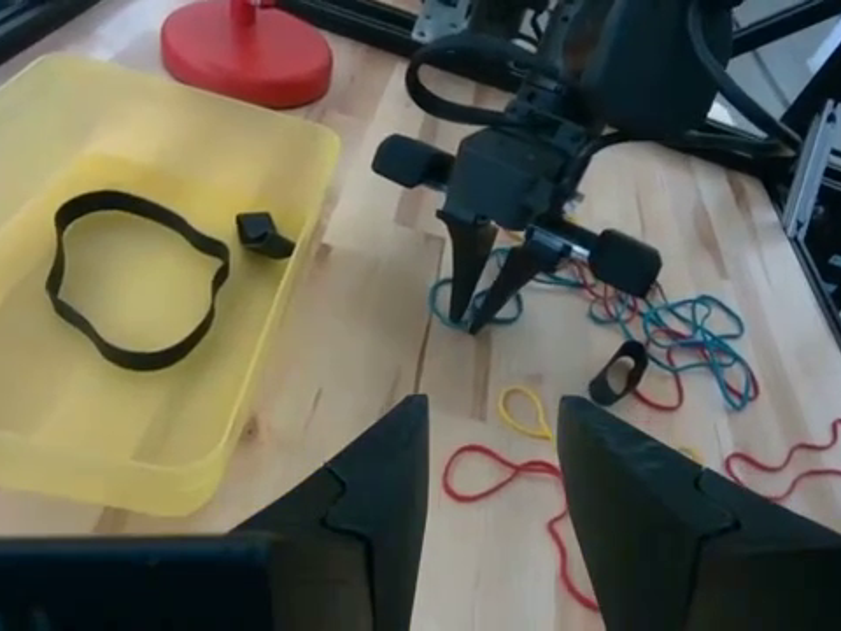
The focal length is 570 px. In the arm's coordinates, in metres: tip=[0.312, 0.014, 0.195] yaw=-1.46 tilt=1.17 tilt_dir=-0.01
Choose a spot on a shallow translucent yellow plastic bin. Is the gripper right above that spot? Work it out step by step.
Shallow translucent yellow plastic bin: pixel (13, 412)
Where the gripper would land: below the image
Error right in the image ≈ -0.172 m
Error up in the image ≈ 0.096 m
Image right, in the arm's axes = (cos(yaw), sin(yaw)) = (cos(-1.46), sin(-1.46)) = (0.111, -0.994)
Image up, in the arm's axes = (-sin(yaw), cos(yaw)) = (0.994, 0.111)
Move = error right · image right + error up · image up = -0.172 · (0.111, -0.994) + 0.096 · (0.994, 0.111) = (0.076, 0.182) m
Goal = tip + move = (0.312, 0.014) + (0.076, 0.182) = (0.388, 0.196) m
Distance to move = √(0.076² + 0.182²) = 0.197 m
Lined up (within 0.02 m)? 0.197 ≥ 0.02, so no
